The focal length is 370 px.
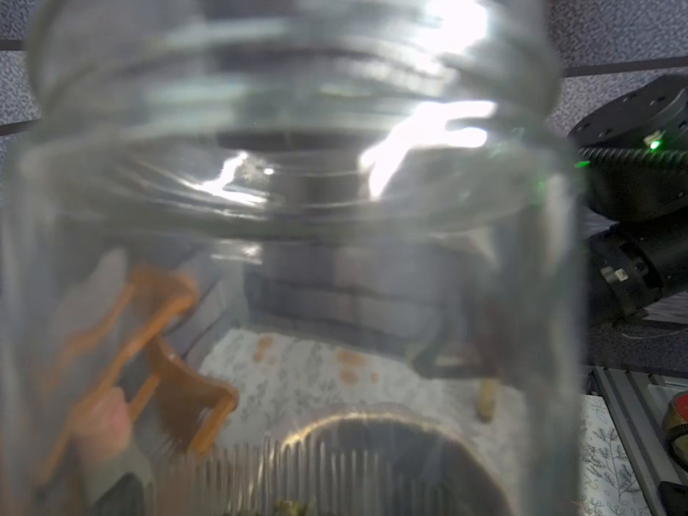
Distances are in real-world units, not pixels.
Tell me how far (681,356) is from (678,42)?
445 millimetres

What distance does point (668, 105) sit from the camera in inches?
9.50

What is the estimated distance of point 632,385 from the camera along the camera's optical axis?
691mm

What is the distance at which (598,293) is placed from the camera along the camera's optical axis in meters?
0.279

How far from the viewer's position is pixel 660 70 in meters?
0.542

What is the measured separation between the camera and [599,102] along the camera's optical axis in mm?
567

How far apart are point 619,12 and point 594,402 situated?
51.6 cm

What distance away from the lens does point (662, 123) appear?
24.1 centimetres

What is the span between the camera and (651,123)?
24.2 centimetres

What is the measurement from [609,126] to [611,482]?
1.568ft

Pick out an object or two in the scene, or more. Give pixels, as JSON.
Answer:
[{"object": "glass", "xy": [288, 290]}]

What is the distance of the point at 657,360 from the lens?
0.703 metres

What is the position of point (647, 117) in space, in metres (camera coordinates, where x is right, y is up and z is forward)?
(0.167, 0.074, 0.246)

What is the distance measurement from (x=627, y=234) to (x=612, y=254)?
0.014 m

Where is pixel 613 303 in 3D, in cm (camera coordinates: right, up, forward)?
(17.2, -2.9, 27.6)
